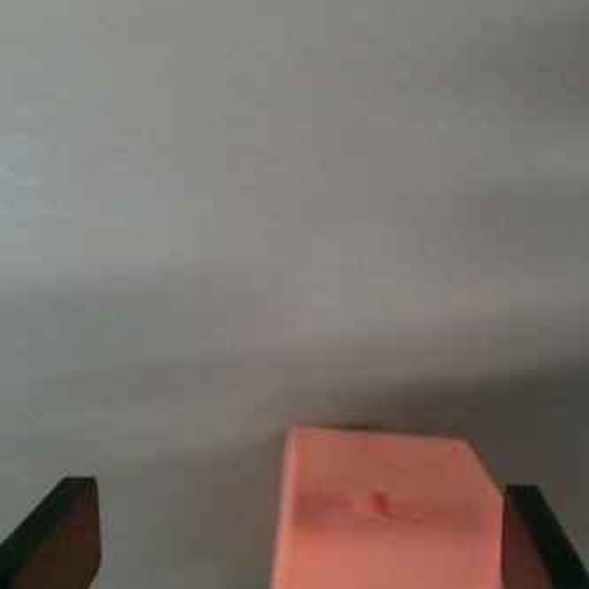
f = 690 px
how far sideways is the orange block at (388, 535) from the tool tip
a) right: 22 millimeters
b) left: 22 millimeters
a
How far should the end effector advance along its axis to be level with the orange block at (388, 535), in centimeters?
1.3 centimeters.
